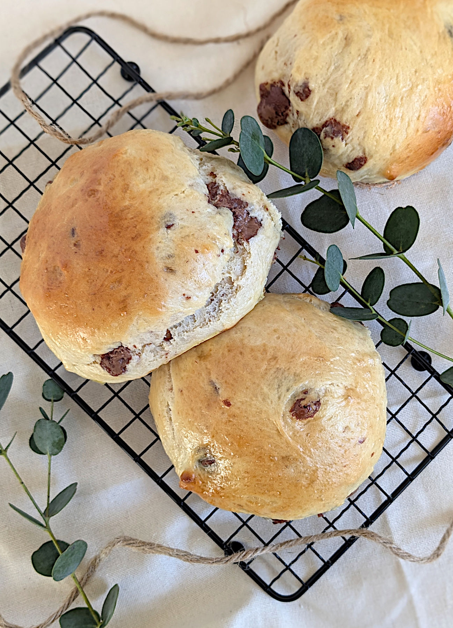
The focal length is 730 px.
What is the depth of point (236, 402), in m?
0.292
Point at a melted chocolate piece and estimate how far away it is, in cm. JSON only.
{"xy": [238, 212], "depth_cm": 28.5}
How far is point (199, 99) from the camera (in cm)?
36.0
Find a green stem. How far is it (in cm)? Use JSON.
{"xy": [366, 225], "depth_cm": 29.2}
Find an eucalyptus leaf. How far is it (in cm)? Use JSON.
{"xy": [251, 145], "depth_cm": 28.9}
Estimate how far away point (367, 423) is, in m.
0.298
